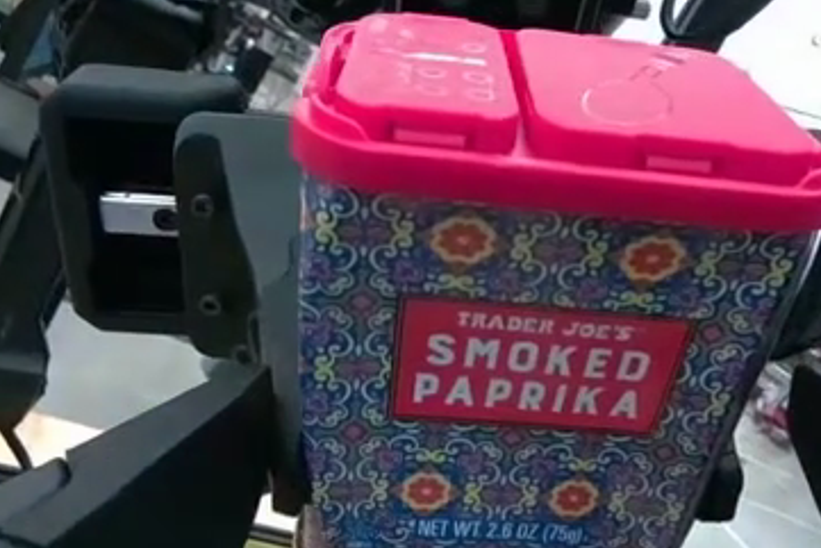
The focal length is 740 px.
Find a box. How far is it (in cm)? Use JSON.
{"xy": [569, 208], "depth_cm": 7.3}
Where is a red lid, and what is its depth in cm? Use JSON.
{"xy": [453, 110], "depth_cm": 6.9}
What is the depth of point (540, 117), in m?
0.072
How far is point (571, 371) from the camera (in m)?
0.087
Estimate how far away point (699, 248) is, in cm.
7.9
